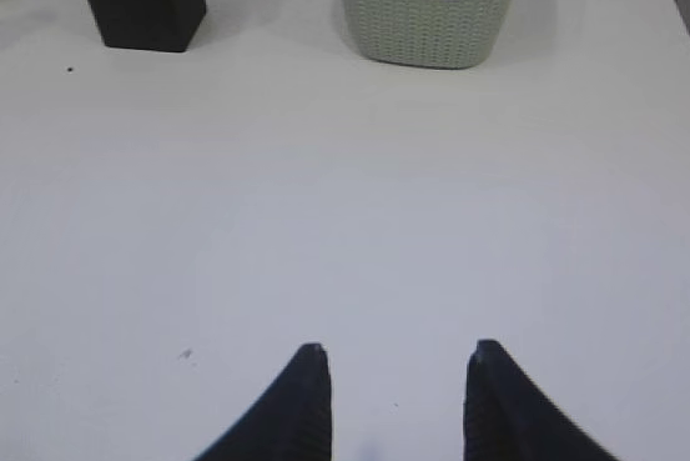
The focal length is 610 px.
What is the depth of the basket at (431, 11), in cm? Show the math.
Physical size ≈ 13.3 cm
Edges: (346, 11), (505, 11)
Size in pixels = 505 − 346 = 159 px
Depth = focal length × physical size ÷ size in pixels = 610 × 13.3 ÷ 159 = 51.0 cm
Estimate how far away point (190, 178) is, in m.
0.45
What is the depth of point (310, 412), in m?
0.09
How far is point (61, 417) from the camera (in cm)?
33.2
